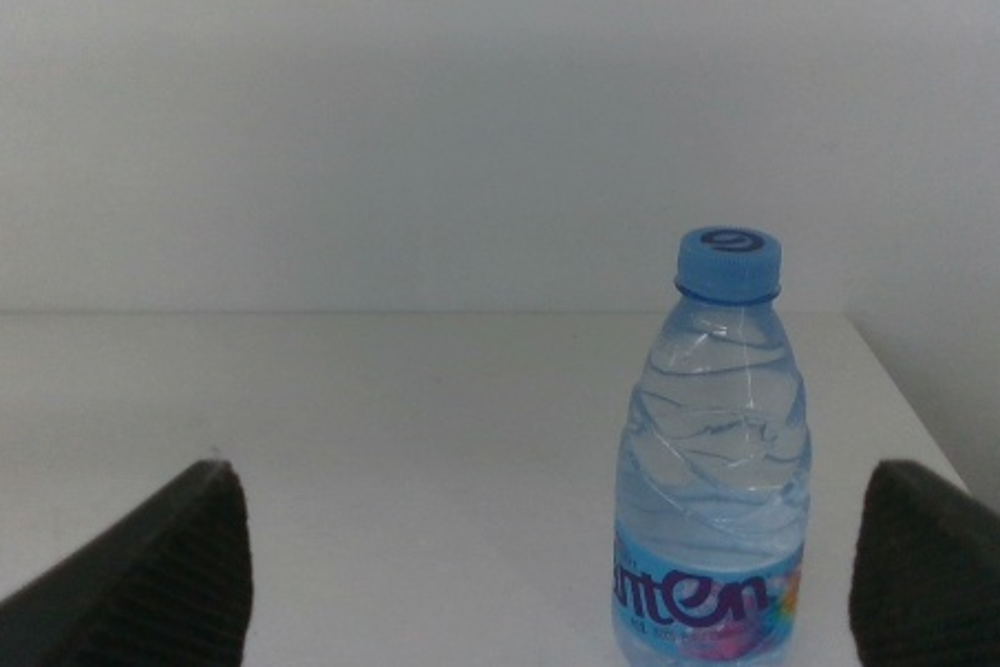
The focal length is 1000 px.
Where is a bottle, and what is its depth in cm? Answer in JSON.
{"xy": [714, 445], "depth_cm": 30.6}
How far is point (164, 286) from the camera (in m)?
0.655
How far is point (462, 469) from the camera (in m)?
0.489
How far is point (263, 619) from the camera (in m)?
0.390
